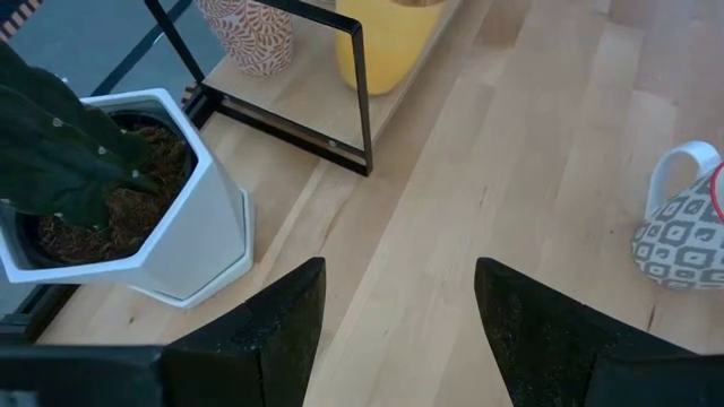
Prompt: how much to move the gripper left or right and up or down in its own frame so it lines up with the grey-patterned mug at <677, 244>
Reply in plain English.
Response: The sideways and vertical offset from the gripper's axis to the grey-patterned mug at <677, 244> is 22.5 centimeters right and 6.5 centimeters down.

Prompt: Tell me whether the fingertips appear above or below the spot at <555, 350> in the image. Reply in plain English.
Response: The fingertips appear above the spot at <555, 350> in the image.

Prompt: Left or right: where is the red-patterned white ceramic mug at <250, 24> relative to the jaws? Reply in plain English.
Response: For alignment with the red-patterned white ceramic mug at <250, 24>, the direction of travel is left.

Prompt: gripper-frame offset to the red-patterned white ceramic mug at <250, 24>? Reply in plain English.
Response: Using the gripper's own axes, the move from the fingertips to the red-patterned white ceramic mug at <250, 24> is 11.3 centimeters left, 9.8 centimeters up and 26.3 centimeters forward.

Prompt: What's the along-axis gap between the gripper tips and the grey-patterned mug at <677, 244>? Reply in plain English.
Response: For the fingertips to be even with the grey-patterned mug at <677, 244>, the arm must advance 15.2 centimeters.

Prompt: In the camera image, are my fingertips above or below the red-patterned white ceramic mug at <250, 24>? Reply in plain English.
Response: The fingertips appear below the red-patterned white ceramic mug at <250, 24> in the camera image.

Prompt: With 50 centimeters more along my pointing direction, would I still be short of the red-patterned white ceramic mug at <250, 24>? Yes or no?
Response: no

